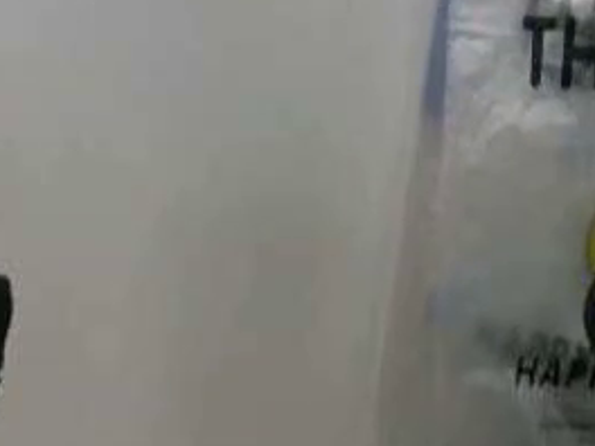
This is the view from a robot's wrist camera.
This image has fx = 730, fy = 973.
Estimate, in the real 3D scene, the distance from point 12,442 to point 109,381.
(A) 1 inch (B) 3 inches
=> (B)
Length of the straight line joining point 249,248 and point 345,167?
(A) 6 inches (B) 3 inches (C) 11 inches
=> (B)
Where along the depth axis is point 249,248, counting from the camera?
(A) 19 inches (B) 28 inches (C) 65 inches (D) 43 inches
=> (A)
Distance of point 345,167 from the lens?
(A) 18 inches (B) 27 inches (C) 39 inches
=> (A)
